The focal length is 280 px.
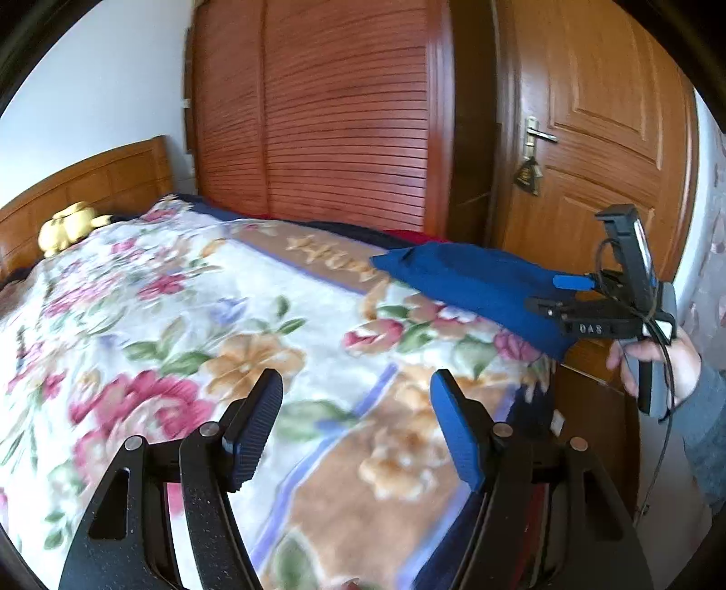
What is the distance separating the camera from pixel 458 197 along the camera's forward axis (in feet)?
2.142

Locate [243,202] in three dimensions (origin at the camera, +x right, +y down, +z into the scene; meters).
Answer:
(-0.503, -0.454, 1.113)

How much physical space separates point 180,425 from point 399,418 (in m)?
0.281

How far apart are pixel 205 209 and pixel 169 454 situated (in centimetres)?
133.9

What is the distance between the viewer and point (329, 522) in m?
0.207

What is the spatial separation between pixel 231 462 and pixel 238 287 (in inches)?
21.89

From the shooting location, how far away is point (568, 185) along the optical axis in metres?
0.726

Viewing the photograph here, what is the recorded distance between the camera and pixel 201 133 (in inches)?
43.84

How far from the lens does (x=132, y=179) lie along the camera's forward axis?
1151 mm

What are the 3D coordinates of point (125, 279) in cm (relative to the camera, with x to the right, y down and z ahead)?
(-67.2, -7.3, 60.8)

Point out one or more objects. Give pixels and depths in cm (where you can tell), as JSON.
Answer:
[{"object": "folded dark blue garment", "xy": [472, 286], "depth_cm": 40.7}, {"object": "yellow plush toy", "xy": [68, 227]}, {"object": "wooden headboard", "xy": [91, 182]}, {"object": "panelled wooden door", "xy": [604, 136]}, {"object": "slatted reddish-brown wardrobe doors", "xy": [345, 123], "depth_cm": 65.0}, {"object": "floral fleece blanket", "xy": [191, 318], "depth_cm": 48.3}]

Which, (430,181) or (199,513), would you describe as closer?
(199,513)

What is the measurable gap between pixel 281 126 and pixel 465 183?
62.3 centimetres

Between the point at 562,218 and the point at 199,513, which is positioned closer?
the point at 199,513

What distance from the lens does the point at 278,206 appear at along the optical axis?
0.974 meters

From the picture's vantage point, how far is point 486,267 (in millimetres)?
444

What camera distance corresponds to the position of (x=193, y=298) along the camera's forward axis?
54.0 cm

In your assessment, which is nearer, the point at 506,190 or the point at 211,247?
the point at 211,247
